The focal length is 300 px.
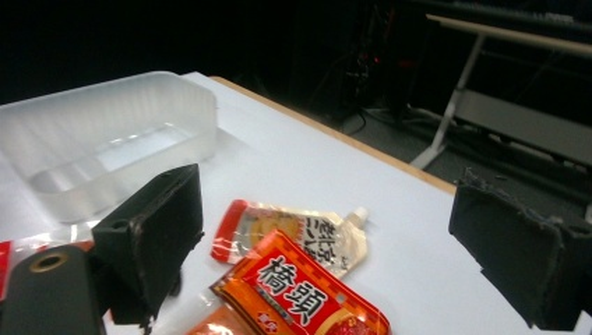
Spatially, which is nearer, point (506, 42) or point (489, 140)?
point (506, 42)

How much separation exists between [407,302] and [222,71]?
5.065 ft

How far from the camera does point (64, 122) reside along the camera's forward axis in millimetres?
399

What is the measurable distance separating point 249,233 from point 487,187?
0.895ft

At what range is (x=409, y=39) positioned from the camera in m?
1.865

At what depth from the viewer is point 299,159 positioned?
0.474 meters

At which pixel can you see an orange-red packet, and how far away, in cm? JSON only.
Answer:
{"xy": [300, 293], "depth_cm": 27.6}

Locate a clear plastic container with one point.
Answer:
(105, 147)

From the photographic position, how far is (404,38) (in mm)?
1894

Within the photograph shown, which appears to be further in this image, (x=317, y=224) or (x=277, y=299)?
(x=317, y=224)

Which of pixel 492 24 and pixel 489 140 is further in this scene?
pixel 489 140

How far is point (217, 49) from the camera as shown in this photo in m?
1.520

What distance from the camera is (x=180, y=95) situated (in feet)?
1.561

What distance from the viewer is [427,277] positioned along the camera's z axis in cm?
32.0

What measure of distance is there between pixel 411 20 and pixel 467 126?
2.574 ft

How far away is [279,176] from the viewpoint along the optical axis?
1.429 feet

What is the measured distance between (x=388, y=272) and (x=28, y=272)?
1.046 feet

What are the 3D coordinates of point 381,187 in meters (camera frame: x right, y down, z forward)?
(0.124, 0.030, 0.436)

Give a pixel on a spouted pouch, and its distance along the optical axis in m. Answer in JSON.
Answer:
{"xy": [300, 233], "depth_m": 0.331}

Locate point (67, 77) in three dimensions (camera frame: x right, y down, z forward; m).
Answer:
(-0.786, -0.309, 1.040)
